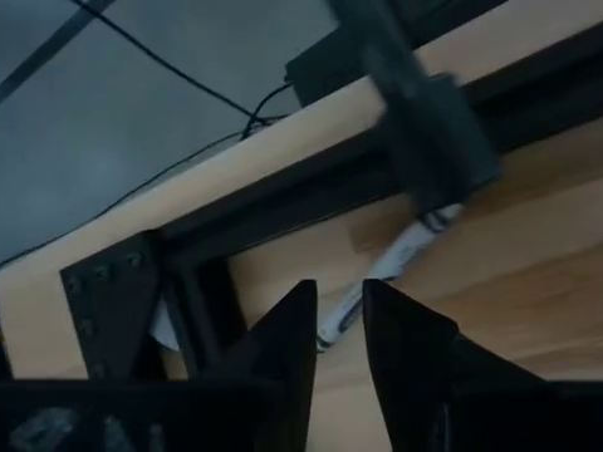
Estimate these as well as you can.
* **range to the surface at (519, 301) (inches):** 4.7
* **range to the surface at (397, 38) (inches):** 4.0
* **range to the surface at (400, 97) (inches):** 4.1
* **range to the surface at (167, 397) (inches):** 1.3
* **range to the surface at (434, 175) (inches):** 4.2
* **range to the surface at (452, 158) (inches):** 4.0
